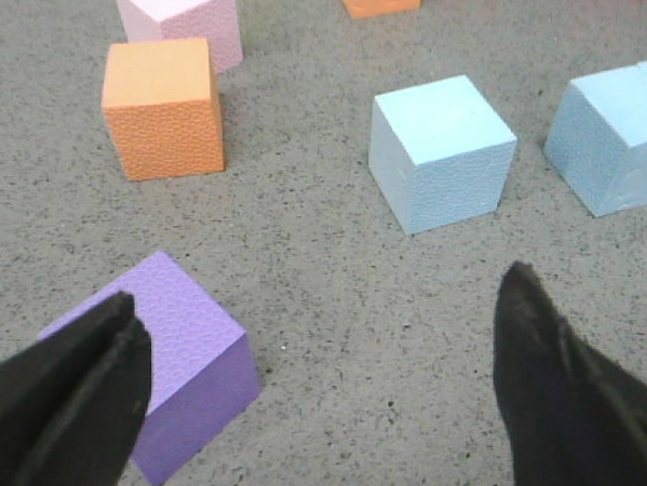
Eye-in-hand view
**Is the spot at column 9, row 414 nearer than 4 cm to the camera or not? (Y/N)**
N.

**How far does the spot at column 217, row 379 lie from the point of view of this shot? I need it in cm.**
It's roughly 25.5 cm from the lens.

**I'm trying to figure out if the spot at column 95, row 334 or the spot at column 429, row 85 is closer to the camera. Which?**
Pretty sure it's the spot at column 95, row 334.

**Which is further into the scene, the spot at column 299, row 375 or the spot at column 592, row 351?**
I'd go with the spot at column 299, row 375.

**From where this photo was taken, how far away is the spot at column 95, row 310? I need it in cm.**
That's 9.7 cm.

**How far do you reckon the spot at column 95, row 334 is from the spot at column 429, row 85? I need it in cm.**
The distance is about 29.0 cm.

